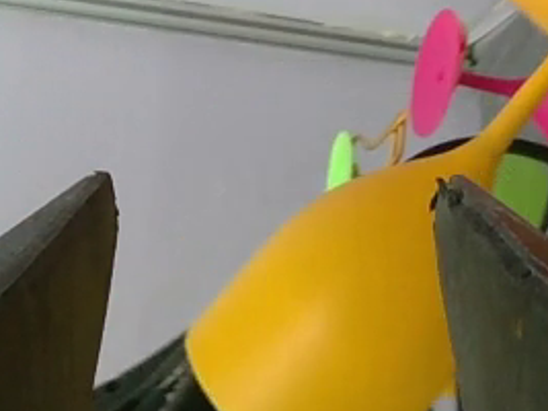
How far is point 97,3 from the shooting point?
966 millimetres

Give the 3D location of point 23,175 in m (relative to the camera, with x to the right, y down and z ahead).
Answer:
(-0.288, -0.035, 0.928)

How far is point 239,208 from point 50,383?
86.8 centimetres

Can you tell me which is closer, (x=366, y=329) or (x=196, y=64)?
(x=366, y=329)

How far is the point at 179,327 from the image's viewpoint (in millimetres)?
934

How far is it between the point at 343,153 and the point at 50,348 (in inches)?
21.56

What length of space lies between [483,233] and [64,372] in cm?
6.3

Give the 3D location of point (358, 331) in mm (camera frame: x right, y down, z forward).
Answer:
(26, 38, 250)

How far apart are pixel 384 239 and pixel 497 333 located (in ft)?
0.468

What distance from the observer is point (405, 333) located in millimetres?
251

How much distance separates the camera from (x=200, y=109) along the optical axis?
99.4 centimetres

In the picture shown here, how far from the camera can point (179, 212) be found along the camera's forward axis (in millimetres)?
961

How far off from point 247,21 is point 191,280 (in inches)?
12.98

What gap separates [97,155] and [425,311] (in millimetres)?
753

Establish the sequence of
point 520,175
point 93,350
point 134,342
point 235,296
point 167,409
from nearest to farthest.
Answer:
point 93,350 < point 235,296 < point 167,409 < point 520,175 < point 134,342

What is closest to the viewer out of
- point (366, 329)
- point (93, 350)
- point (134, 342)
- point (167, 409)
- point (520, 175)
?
point (93, 350)

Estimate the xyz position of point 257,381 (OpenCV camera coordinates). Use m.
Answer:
(-0.005, 0.054, 0.257)

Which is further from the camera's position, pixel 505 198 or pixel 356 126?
pixel 356 126

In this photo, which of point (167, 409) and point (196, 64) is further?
point (196, 64)

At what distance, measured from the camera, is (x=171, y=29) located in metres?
1.001

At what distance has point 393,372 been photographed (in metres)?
0.253

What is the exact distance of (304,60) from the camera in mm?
1038

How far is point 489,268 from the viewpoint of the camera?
0.376ft
